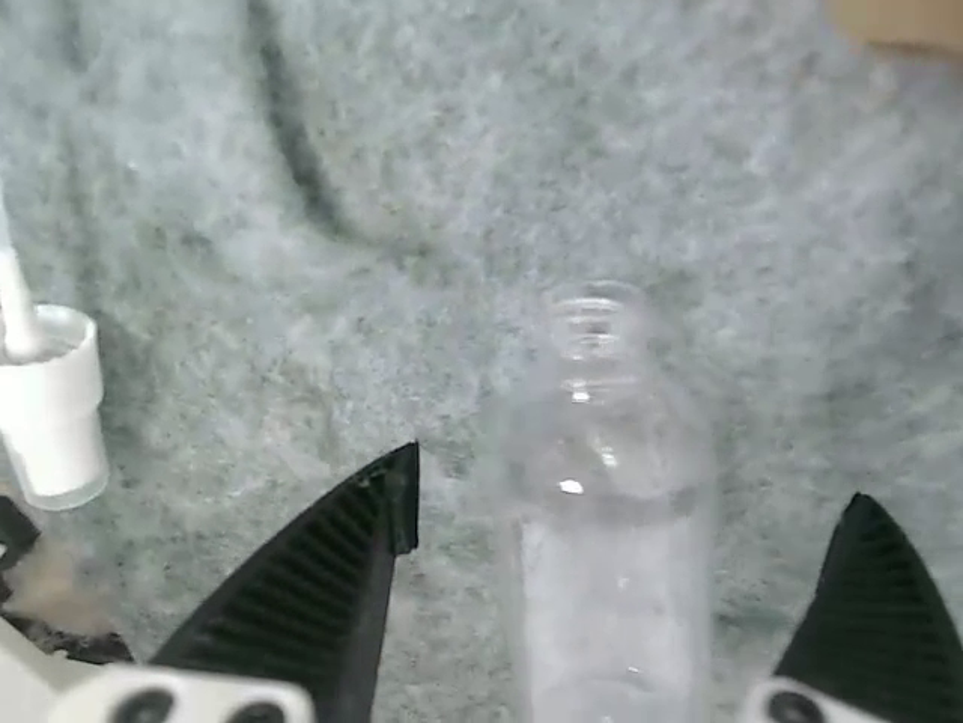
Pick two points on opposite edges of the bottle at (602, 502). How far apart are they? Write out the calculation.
True size ≈ 4.9 cm
Edge pixels: (497, 502), (712, 502)
Size in pixels = 712 − 497 = 215 px
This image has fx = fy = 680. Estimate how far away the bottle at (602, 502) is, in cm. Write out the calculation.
Distance = focal length × true size / size in pixels = 680 × 4.9 / 215 = 15.5 cm
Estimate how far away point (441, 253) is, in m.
0.132
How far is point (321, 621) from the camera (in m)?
0.091
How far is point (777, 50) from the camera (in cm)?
11.2
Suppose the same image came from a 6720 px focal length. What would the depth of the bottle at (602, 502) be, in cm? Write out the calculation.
Distance = focal length × true size / size in pixels = 6720 × 4.9 / 215 = 153.2 cm
